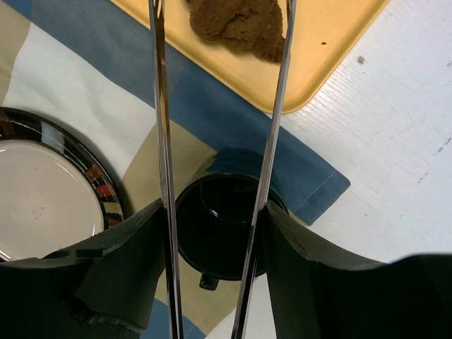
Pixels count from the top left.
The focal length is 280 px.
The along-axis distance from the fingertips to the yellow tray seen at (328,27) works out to 15cm.
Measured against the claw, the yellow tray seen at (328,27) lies right.
